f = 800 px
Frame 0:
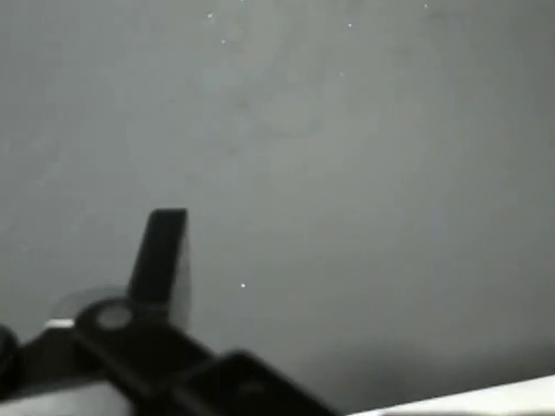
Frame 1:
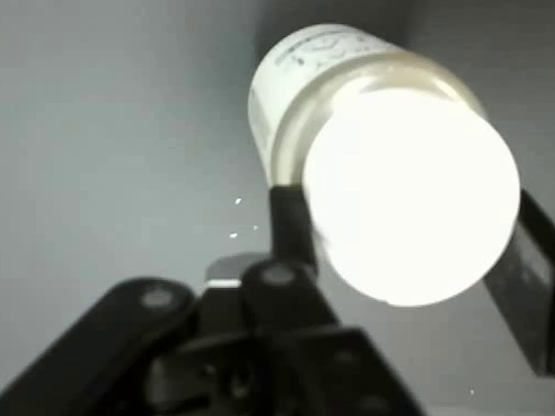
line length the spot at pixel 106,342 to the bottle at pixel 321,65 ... 10cm
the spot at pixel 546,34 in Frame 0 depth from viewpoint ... 42cm
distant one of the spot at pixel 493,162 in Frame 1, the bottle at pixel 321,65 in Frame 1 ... the bottle at pixel 321,65 in Frame 1
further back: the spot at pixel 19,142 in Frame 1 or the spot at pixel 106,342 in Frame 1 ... the spot at pixel 19,142 in Frame 1
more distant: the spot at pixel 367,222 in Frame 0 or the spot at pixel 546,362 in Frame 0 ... the spot at pixel 546,362 in Frame 0
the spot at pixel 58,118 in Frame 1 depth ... 28cm
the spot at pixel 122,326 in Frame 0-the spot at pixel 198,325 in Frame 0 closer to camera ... the spot at pixel 122,326 in Frame 0
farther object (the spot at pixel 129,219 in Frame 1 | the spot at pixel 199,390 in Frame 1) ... the spot at pixel 129,219 in Frame 1
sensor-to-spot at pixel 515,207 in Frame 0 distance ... 48cm
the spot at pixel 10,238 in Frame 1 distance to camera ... 29cm
